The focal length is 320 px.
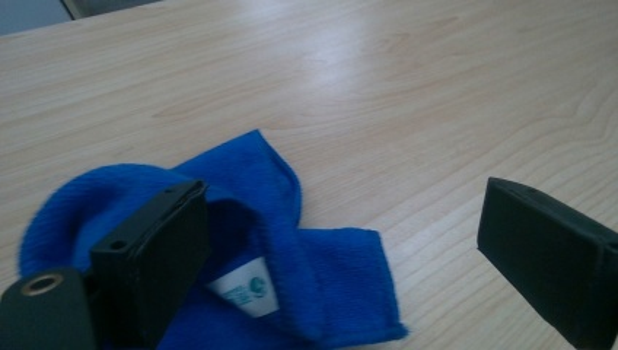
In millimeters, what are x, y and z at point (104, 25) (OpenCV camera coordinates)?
(-209, -152, 319)

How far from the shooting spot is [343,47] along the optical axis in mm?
306

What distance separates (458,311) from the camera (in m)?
0.166

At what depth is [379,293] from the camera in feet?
0.524

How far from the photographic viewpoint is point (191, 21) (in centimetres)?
32.8

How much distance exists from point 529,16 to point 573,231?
39.3cm

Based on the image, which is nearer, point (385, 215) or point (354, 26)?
point (385, 215)

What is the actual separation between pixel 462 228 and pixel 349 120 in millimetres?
112

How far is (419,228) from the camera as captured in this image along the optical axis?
0.194 metres

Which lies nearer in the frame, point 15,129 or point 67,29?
point 15,129

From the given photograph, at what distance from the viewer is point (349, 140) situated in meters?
0.234

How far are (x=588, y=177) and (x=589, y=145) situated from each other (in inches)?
1.36

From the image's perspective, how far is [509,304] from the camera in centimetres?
16.8

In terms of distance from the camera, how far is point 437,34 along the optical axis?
12.76 inches

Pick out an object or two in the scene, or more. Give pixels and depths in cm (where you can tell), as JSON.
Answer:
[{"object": "crumpled blue terry cloth", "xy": [292, 241]}, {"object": "table", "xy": [379, 66], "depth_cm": 28.9}]

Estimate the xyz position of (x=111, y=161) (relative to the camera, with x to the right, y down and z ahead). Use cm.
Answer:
(-13.7, -1.0, 21.8)

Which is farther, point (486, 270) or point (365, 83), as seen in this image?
point (365, 83)

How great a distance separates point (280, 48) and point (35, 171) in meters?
0.216
